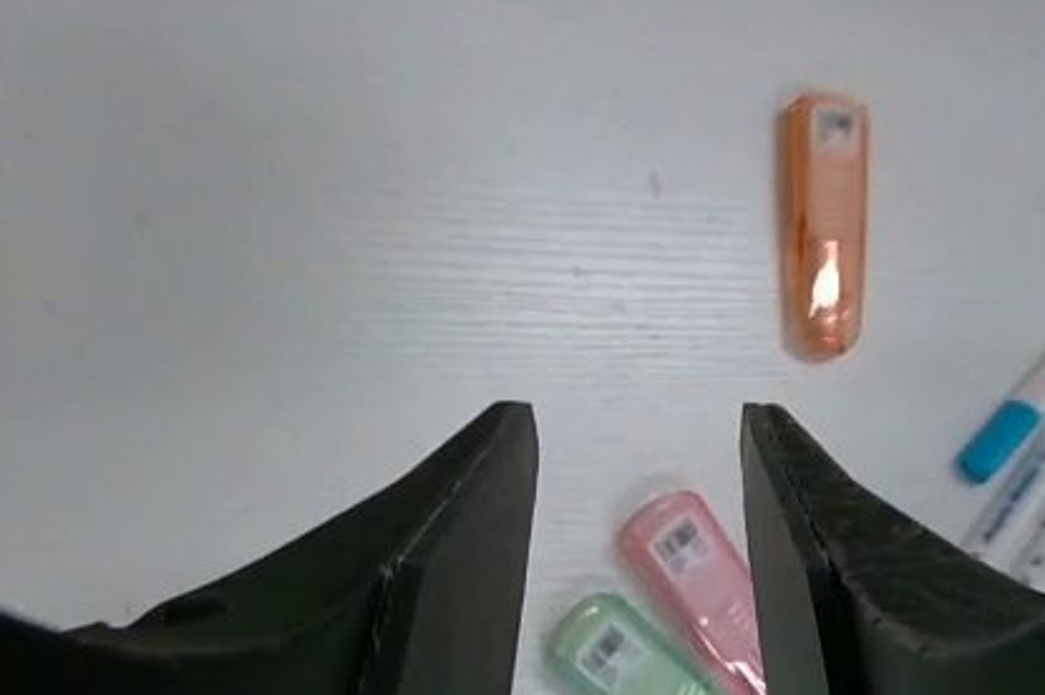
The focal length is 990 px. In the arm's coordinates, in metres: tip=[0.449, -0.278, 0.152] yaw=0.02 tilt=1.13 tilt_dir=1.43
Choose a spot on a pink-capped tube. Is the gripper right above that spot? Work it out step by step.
Pink-capped tube: pixel (676, 545)
Going straight down, the gripper lands at: (493, 469)
Error right in the image ≈ 0.051 m
Error up in the image ≈ -0.021 m
Image right, in the arm's axes = (cos(yaw), sin(yaw)) = (cos(0.02), sin(0.02)) = (1.000, 0.020)
Image up, in the arm's axes = (-sin(yaw), cos(yaw)) = (-0.020, 1.000)
Move = error right × image right + error up × image up = 0.051 × (1.000, 0.020) + (-0.021) × (-0.020, 1.000) = (0.051, -0.020) m
New position = tip + move = (0.449, -0.278) + (0.051, -0.020) = (0.500, -0.298) m
Distance to move = √(0.051² + (-0.020)²) = 0.055 m
Lined up (within 0.02 m)? 0.055 ≥ 0.02, so no
